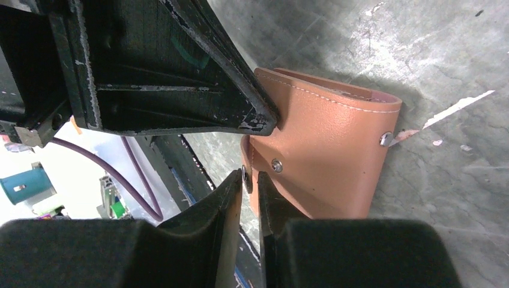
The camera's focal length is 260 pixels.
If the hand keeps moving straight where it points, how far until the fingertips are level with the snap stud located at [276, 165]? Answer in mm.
6 mm
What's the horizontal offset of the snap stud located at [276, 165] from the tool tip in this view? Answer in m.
0.016 m right
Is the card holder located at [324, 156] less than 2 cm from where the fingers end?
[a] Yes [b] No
[b] No
